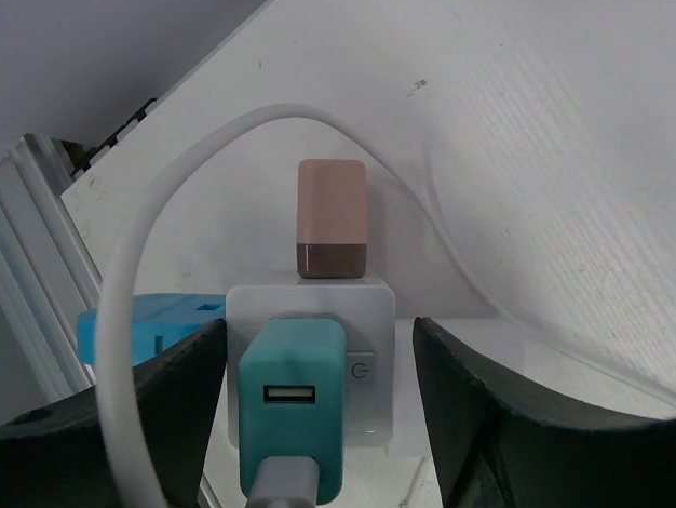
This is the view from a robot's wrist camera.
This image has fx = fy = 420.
(1) Do you think the surface at column 239, row 26 or the pink-brown plug at column 332, row 216 is closer to the camera?
Solution: the pink-brown plug at column 332, row 216
(2) Let me know the depth of the white socket block at column 365, row 319. No need to be exact.
Solution: roughly 134 millimeters
(3) What's the distance to the teal USB plug at column 292, row 400 from the camera position? No need to be exact.
Solution: roughly 104 millimeters
(4) the depth at the blue block at column 145, row 329? No need to be exact.
Solution: roughly 149 millimeters
(5) camera to the surface at column 297, row 132 distance pls
No need to be exact.
Solution: roughly 222 millimeters
(6) Is the camera more than 90 millimeters away from the surface at column 411, row 145?
Solution: yes
(7) For the surface at column 88, row 431 and the surface at column 372, row 242, which is farther from the camera?
Solution: the surface at column 372, row 242
(8) If I'm looking through this camera, how far away is the surface at column 353, row 66? No need to be exact.
Solution: roughly 208 millimeters
